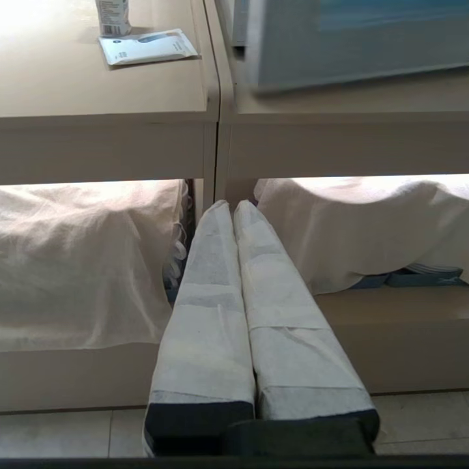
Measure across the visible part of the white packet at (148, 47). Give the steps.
Actual size ≈ 11.9 cm
Opposite edges: (104, 52), (190, 43)
Size in pixels = √((190 - 104)² + (52 - 43)²) = 86 px
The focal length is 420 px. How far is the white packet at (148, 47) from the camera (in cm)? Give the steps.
Distance = focal length × actual size / size in pixels = 420 × 11.9 / 86 = 58.1 cm
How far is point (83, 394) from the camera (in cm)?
103.9
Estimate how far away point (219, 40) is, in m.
0.559
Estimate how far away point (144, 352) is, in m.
0.895
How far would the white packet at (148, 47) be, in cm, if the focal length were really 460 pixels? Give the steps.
Distance = focal length × actual size / size in pixels = 460 × 11.9 / 86 = 63.7 cm
